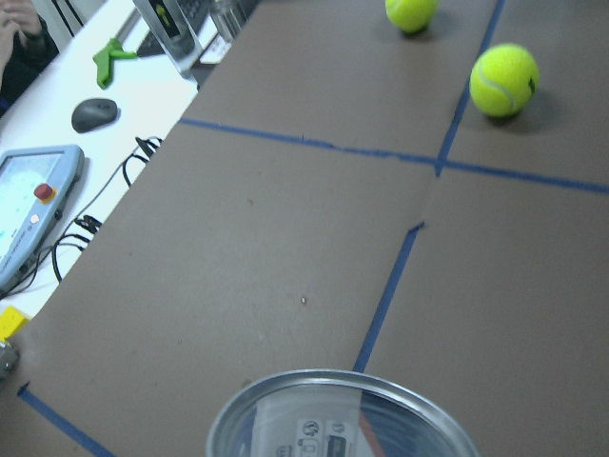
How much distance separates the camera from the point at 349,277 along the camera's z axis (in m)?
0.441

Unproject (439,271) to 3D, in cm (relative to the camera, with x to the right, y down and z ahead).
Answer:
(12.6, 3.8, 41.6)

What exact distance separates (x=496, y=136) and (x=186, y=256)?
37.4 cm

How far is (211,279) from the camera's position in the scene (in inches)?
19.34

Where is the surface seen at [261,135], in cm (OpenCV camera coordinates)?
(-5.9, -12.9, 60.1)

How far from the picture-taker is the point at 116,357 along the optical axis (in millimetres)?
472

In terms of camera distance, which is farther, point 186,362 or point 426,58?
point 426,58

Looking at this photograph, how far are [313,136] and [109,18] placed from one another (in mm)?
931

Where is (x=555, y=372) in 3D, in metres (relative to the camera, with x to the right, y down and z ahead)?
(0.194, 0.110, 0.342)

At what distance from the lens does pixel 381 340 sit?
15.63 inches

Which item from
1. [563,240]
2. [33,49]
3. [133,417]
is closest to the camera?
[563,240]

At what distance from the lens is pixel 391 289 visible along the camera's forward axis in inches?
16.57

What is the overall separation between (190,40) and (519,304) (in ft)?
2.509

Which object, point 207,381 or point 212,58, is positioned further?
point 212,58

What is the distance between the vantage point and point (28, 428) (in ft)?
1.497

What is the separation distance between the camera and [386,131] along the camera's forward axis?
534 millimetres

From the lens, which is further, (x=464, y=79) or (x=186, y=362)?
(x=464, y=79)

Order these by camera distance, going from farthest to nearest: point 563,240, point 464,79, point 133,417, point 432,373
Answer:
1. point 464,79
2. point 133,417
3. point 563,240
4. point 432,373

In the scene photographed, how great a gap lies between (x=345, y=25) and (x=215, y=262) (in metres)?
0.425

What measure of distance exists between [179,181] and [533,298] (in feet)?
1.455

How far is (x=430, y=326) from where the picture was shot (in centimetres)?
39.1

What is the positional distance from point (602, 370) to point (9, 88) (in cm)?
130.2

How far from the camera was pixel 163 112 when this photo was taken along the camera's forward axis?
87.9 cm
